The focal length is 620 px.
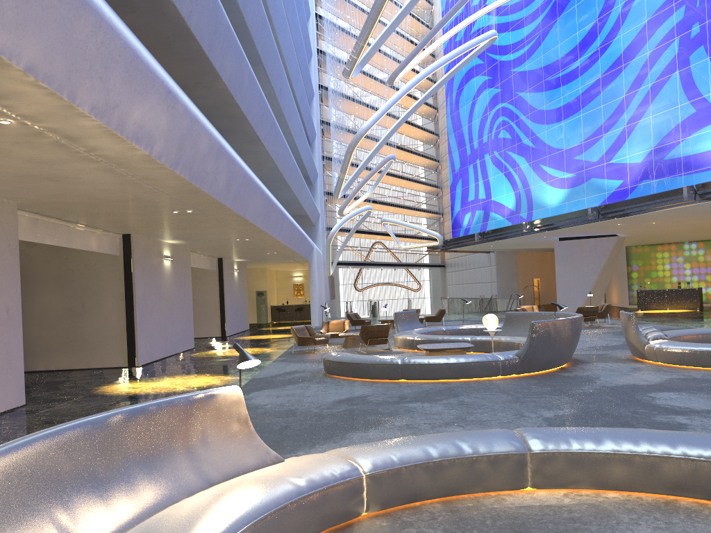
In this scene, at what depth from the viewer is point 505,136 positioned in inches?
1365

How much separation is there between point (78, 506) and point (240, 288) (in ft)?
89.4

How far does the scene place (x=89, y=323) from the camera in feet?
52.0

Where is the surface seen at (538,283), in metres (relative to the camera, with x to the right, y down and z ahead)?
(14.44, -0.32, 48.59)

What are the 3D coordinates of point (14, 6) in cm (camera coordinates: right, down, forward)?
(-240, -198, 435)

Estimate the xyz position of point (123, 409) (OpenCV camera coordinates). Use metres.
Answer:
(-1.44, 0.75, 3.81)

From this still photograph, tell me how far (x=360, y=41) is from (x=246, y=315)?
17136 millimetres

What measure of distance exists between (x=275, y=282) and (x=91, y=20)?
38.0m

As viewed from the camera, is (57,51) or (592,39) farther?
(592,39)

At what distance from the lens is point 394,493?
4.51 m

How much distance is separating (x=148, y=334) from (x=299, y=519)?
13761mm

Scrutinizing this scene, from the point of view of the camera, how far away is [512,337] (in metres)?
14.4

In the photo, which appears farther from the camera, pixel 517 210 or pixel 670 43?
pixel 517 210

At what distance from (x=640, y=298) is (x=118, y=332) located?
27289 millimetres

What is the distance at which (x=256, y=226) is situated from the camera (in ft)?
51.7

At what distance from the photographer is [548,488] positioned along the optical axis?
4.78 m

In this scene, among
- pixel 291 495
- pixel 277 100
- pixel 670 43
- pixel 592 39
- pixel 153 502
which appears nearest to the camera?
pixel 153 502

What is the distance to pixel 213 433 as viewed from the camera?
4.33 meters

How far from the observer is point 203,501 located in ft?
12.1

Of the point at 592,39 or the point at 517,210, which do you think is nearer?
the point at 592,39

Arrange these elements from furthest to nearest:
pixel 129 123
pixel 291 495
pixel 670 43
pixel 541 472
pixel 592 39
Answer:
pixel 592 39, pixel 670 43, pixel 129 123, pixel 541 472, pixel 291 495

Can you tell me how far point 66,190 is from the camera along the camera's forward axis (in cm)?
962

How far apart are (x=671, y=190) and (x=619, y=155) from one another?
5185mm
